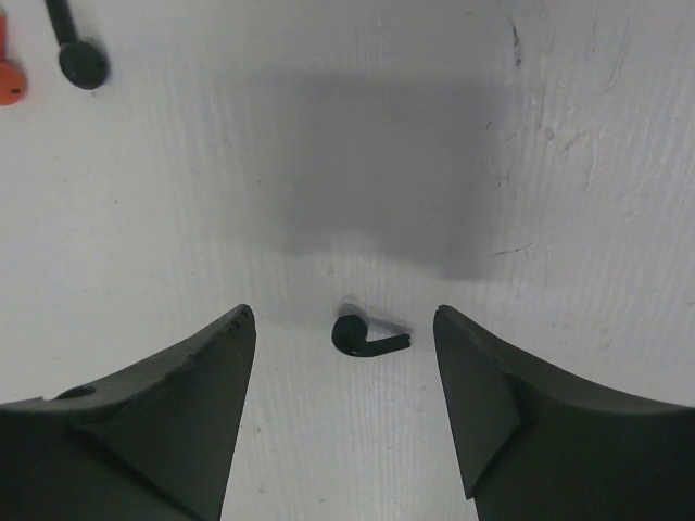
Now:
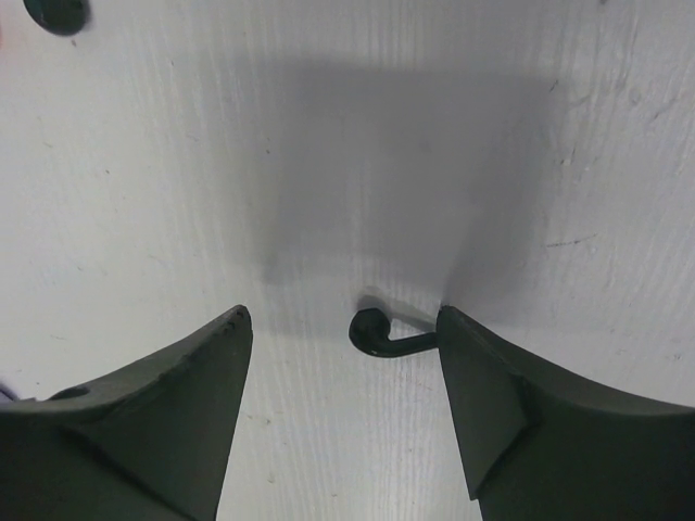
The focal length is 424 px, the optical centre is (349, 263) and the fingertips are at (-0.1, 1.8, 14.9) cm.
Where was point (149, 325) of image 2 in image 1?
[147, 341]
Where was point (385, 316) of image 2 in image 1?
[362, 321]
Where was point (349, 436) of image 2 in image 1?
[334, 439]
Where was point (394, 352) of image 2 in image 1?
[372, 352]
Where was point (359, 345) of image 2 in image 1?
[341, 348]
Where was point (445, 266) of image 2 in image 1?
[412, 275]
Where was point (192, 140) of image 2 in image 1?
[194, 174]
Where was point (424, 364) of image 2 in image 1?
[398, 363]
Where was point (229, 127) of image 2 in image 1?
[226, 162]
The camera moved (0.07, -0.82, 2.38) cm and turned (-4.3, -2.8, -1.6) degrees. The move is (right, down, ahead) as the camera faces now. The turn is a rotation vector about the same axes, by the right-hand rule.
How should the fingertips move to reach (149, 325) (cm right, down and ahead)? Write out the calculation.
In image 1: (147, 341)
Lens distortion: small
Corrected for the turn = (147, 341) rotated by (4.3, 2.8, 1.6) degrees = (172, 302)
Parallax in x = 172 − 149 = 23 px
Pixels from centre = 172 − 349 = -177 px
Depth = (focal length × move right − pixels from centre × move ahead) / parallax = (424 × 0.07 − (-177) × 2.38) / 23 = (29.68 − (-421.26)) / 23 = 450.94 / 23 = 19.6 cm
Right of the camera = (x − centre x) × depth / focal length = (149 − 349) × 19.6 / 424 = -9.2 cm
Down from the camera = (y − centre y) × depth / focal length = (325 − 263) × 19.6 / 424 = 2.9 cm
From the fingertips = (right, down, depth) − fingertips = (-9.2, 2.9, 19.6) − (-0.1, 1.8, 14.9) = (-9.1, 1.1, 4.7) cm
Between the fingers? no
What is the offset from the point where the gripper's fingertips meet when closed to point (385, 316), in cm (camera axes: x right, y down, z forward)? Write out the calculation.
In image 1: (362, 321)
Lens distortion: small
Corrected for the turn = (362, 321) rotated by (4.3, 2.8, 1.6) degrees = (381, 290)
Parallax in y = 290 − 316 = -26 px
Pixels from centre = 290 − 263 = 27 px
Depth = (focal length × move down − pixels from centre × move ahead) / parallax = (424 × (-0.82) − 27 × 2.38) / (-26) = (-347.68 − 64.26) / (-26) = -411.94 / (-26) = 15.8 cm
Right of the camera = (x − centre x) × depth / focal length = (385 − 349) × 15.8 / 424 = 1.3 cm
Down from the camera = (y − centre y) × depth / focal length = (316 − 263) × 15.8 / 424 = 2.0 cm
From the fingertips = (right, down, depth) − fingertips = (1.3, 2.0, 15.8) − (-0.1, 1.8, 14.9) = (1.4, 0.2, 0.9) cm
Between the fingers? yes
